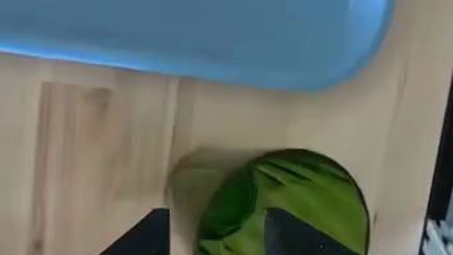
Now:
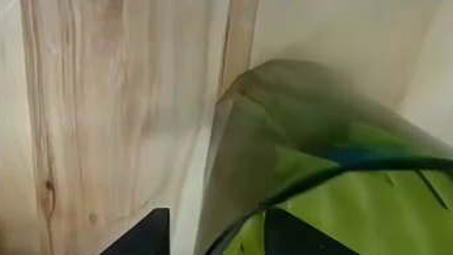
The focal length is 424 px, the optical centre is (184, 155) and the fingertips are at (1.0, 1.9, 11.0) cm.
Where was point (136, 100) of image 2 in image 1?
[112, 174]
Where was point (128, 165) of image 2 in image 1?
[103, 226]
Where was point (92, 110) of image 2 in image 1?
[80, 183]
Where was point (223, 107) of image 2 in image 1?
[178, 175]
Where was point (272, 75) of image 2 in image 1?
[206, 156]
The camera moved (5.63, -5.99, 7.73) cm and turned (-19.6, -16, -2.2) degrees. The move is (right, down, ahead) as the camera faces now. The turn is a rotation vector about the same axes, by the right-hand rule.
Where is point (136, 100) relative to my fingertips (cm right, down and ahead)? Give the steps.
Same point in image 1: (112, 174)
Lens distortion: small
With the camera's turn undone = (112, 174) rotated by (19.6, 16, 2.2) degrees = (234, 24)
Parallax in x = 234 - 136 = 98 px
Pixels from centre = 234 - 184 = 50 px
Depth = (focal length * move right - pixels from centre * move ahead) / parallax = (424 * 5.63 - 50 * 7.73) / 98 = (2387.12 - 386.5) / 98 = 2000.62 / 98 = 20.4 cm
Right of the camera = (x - centre x) * depth / focal length = (136 - 184) * 20.4 / 424 = -2.3 cm
Down from the camera = (y - centre y) * depth / focal length = (100 - 155) * 20.4 / 424 = -2.6 cm
From the fingertips = (right, down, depth) - fingertips = (-2.3, -2.6, 20.4) - (1.0, 1.9, 11.0) = (-3.3, -4.5, 9.4) cm
Would closing now pinch that exact spot? no
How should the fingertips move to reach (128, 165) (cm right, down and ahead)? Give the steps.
Same point in image 1: (103, 226)
Lens distortion: small
With the camera's turn undone = (103, 226) rotated by (19.6, 16, 2.2) degrees = (224, 78)
Parallax in x = 224 - 128 = 96 px
Pixels from centre = 224 - 184 = 40 px
Depth = (focal length * move right - pixels from centre * move ahead) / parallax = (424 * 5.63 - 40 * 7.73) / 96 = (2387.12 - 309.2) / 96 = 2077.92 / 96 = 21.6 cm
Right of the camera = (x - centre x) * depth / focal length = (128 - 184) * 21.6 / 424 = -2.9 cm
Down from the camera = (y - centre y) * depth / focal length = (165 - 155) * 21.6 / 424 = 0.5 cm
From the fingertips = (right, down, depth) - fingertips = (-2.9, 0.5, 21.6) - (1.0, 1.9, 11.0) = (-3.9, -1.4, 10.6) cm
Would closing now pinch that exact spot? no
